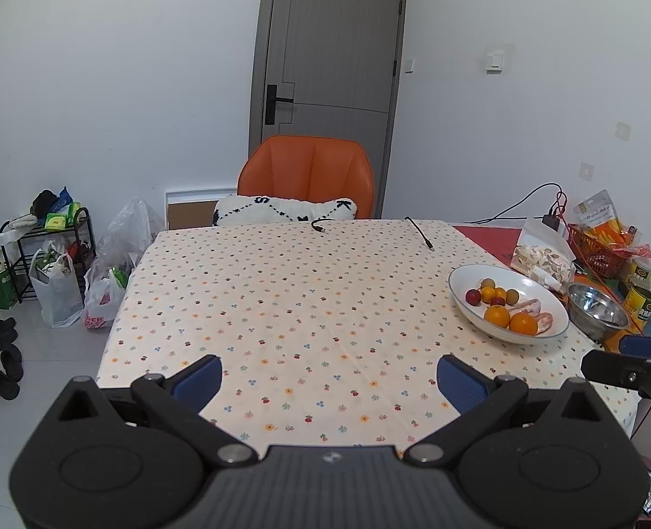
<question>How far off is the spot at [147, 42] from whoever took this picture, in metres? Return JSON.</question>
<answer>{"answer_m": 1.280}</answer>
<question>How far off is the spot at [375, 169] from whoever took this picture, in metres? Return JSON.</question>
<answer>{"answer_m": 2.055}</answer>
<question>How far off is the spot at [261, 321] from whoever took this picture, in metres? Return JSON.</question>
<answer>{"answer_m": 0.408}</answer>
